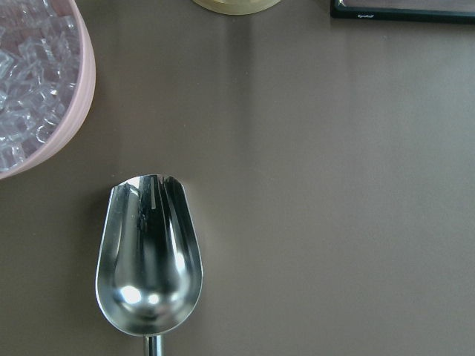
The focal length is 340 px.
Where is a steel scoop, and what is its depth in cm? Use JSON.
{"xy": [149, 276], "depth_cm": 32.1}
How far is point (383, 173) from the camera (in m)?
0.349
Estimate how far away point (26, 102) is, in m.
0.291
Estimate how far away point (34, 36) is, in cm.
30.1
